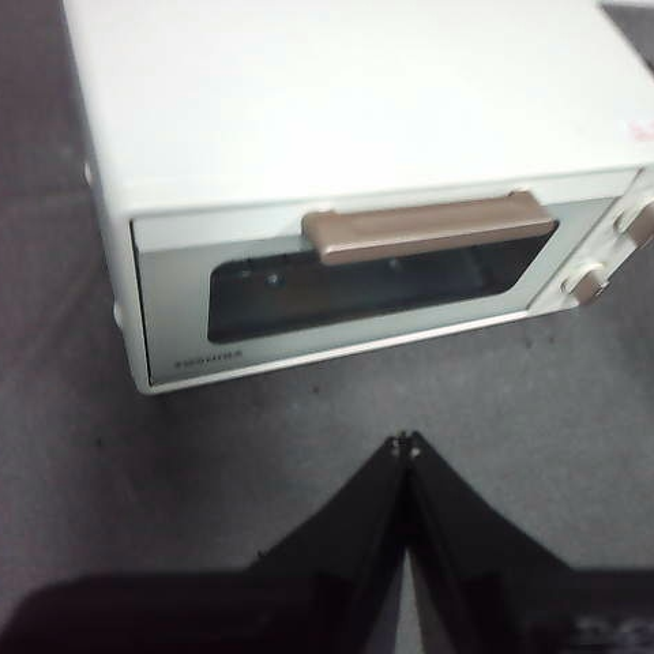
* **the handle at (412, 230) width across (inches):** 0.9
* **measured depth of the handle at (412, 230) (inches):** 11.9
